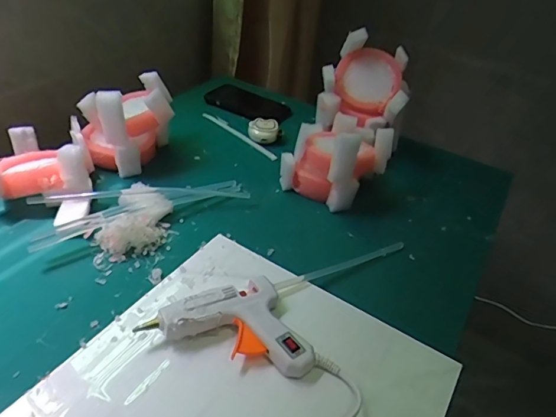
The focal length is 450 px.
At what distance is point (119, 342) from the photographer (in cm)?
41.7

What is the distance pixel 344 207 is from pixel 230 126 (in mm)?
262

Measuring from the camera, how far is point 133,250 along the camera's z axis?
0.517 meters

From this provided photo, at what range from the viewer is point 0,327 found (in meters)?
0.424

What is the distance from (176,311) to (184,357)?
0.044 meters

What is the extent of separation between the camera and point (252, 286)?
0.464m

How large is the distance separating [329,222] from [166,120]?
265mm

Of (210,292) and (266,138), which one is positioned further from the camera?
(266,138)

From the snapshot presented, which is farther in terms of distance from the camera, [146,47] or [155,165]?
[146,47]

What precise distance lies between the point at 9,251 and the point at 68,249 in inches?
2.37

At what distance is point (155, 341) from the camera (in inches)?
16.49

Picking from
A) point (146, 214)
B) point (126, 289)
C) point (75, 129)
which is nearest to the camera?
point (126, 289)

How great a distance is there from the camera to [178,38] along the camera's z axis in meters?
0.939

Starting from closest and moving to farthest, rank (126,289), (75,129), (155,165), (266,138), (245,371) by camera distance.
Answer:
1. (245,371)
2. (126,289)
3. (75,129)
4. (155,165)
5. (266,138)

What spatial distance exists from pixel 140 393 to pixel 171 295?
10.6 cm

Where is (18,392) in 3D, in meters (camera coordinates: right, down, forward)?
(-0.218, 0.154, 0.378)

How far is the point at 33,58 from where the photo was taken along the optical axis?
71.2 centimetres

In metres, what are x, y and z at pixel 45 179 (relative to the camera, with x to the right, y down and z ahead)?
(-0.274, -0.034, 0.530)

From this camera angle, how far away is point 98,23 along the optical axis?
0.794 metres

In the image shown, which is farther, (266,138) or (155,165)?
(266,138)

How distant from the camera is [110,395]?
0.378 metres

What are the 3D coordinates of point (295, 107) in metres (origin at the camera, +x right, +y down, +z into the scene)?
(0.033, -0.188, 0.836)

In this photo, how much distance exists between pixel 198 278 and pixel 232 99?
1.473 ft
